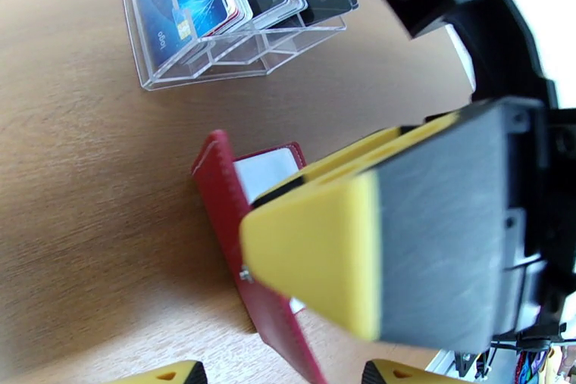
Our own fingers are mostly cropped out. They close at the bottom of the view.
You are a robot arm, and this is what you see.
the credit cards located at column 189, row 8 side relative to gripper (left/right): Left
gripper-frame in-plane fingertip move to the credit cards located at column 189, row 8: Left by 5.5 cm / up by 11.8 cm
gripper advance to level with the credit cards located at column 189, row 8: 11.2 cm
